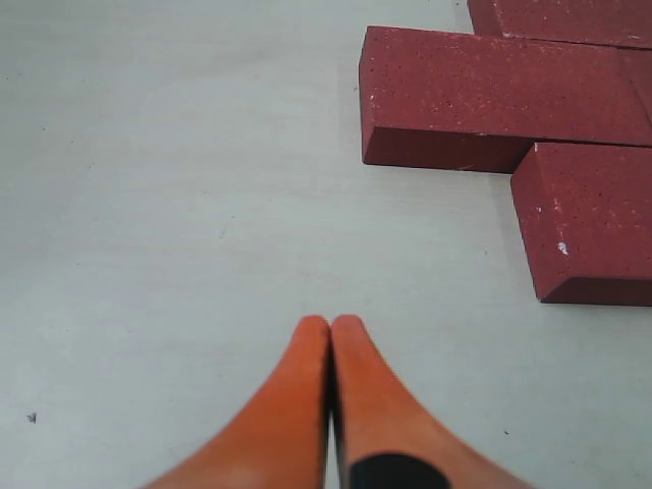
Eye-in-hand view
Operator: How much more must the gripper move forward for its fingers to be level with the bricks at (489, 92)? No need to be exact.
Robot: 335 millimeters.
Operator: Tell me the sideways offset of the bricks at (489, 92) relative to the end effector. No need to be exact.
Robot: 137 millimeters to the right.
Operator: I'm the arm. In my wrist camera, how far is the bricks at (489, 92) above or below where I'm pointing? No need to be exact.
Robot: 25 millimeters up.
